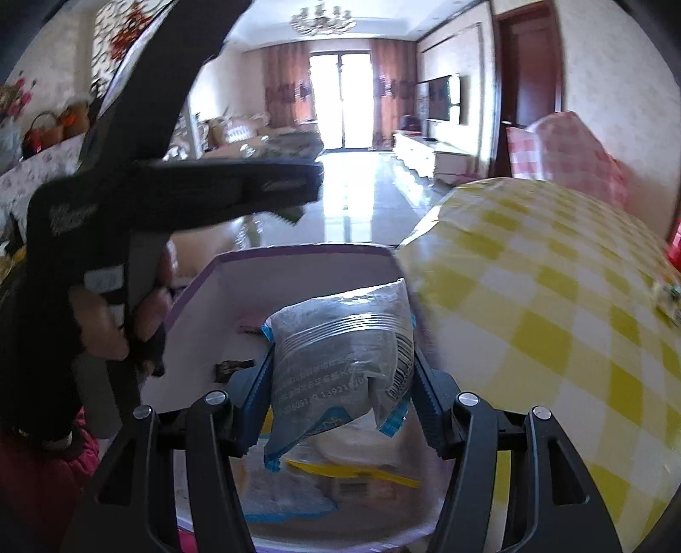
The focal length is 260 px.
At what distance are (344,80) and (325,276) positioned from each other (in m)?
5.269

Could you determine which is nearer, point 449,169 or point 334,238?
point 334,238

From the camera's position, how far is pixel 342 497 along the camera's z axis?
0.153 meters

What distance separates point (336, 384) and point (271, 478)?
13.5cm

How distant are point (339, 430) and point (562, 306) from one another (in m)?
0.250

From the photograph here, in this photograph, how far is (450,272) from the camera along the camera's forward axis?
0.843 feet

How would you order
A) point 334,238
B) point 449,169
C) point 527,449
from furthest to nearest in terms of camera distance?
1. point 449,169
2. point 334,238
3. point 527,449

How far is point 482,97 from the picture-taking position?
6.607 ft

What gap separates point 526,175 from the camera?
975 mm

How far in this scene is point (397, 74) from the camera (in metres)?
3.784

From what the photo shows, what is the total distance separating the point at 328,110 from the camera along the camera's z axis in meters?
4.313

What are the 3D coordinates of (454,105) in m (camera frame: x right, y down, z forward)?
(1.487, -2.347, 2.646)

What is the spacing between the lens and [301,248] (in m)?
0.350

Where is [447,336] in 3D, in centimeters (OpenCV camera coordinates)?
(8.3, 4.2, 19.3)

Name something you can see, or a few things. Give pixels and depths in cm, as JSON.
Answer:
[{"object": "silvery pouch", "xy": [341, 353], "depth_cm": 9.6}, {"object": "purple-rimmed box", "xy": [298, 251], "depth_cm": 35.1}]

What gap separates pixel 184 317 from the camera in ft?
0.903

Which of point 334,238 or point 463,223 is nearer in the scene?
point 463,223

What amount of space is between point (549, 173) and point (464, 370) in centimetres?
128.5
